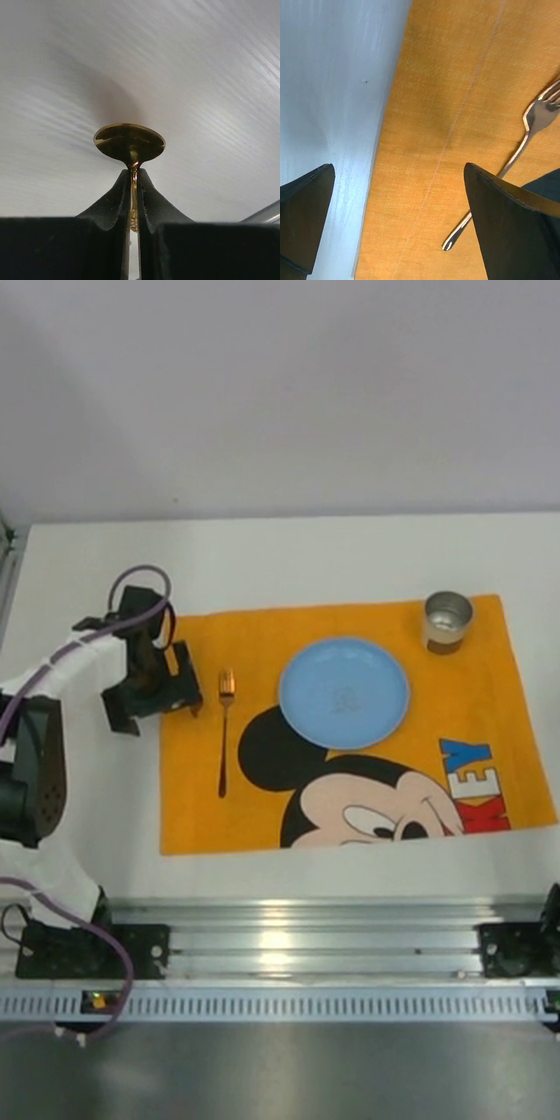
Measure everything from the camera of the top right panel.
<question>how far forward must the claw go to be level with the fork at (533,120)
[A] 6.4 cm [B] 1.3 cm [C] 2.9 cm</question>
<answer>[C] 2.9 cm</answer>
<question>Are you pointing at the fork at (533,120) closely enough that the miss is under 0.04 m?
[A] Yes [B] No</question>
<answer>[B] No</answer>
